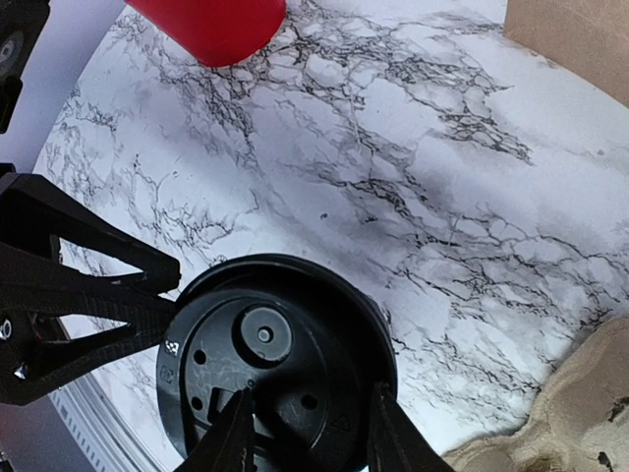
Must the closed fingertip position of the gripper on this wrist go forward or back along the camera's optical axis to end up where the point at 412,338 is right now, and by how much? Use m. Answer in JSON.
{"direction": "forward", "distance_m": 0.103}

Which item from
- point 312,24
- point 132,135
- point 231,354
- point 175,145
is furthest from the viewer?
point 132,135

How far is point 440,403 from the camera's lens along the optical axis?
183 mm

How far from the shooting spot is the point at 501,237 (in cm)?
18.4

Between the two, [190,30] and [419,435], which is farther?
[190,30]

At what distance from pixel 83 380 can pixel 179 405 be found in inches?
12.62

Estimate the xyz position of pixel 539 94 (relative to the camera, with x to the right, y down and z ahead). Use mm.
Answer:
(160, -95, 183)

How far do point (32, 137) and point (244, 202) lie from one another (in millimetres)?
434

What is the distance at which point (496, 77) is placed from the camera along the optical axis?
0.195 meters

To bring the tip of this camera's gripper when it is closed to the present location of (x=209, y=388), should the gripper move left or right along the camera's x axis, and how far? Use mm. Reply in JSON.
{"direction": "left", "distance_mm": 32}

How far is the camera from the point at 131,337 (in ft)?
0.348

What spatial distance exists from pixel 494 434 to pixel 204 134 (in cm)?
31.6

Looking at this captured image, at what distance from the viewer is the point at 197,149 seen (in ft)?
0.906

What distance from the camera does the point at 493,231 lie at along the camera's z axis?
18.7cm

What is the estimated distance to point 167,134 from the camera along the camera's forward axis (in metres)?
0.294

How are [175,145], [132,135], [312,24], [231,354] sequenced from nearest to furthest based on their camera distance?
[231,354]
[312,24]
[175,145]
[132,135]

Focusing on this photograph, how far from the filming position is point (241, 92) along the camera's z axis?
268mm

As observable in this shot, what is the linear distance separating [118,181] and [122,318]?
0.868 feet

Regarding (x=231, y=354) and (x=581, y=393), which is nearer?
(x=231, y=354)

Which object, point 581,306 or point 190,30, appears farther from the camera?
point 190,30

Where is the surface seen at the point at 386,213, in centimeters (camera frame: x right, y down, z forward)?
(5.1, -1.2, 21.2)

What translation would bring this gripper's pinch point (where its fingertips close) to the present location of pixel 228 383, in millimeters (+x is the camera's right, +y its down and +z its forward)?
(-25, -6, 2)

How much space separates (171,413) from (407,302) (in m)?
0.150

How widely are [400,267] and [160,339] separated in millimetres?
146

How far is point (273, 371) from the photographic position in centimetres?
9.3

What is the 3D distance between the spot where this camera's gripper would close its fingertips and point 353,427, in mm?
15

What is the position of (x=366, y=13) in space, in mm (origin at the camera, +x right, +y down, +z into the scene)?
(49, -181, 237)
